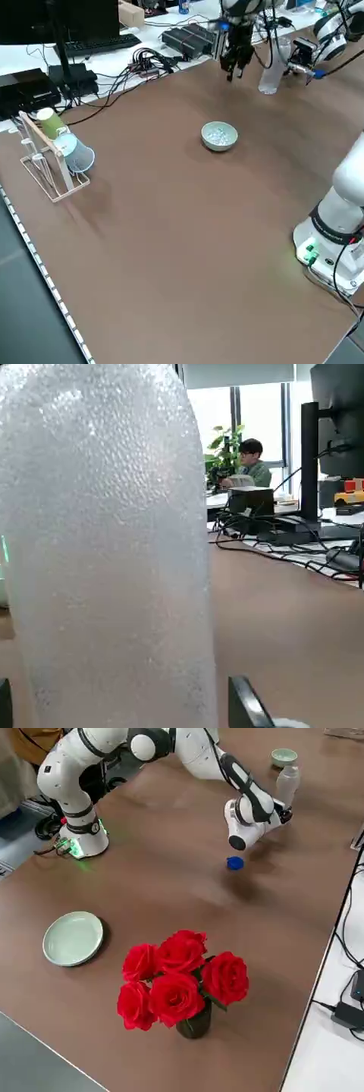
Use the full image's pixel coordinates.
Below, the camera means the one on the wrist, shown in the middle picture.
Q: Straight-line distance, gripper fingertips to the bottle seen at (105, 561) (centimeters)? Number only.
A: 6.2
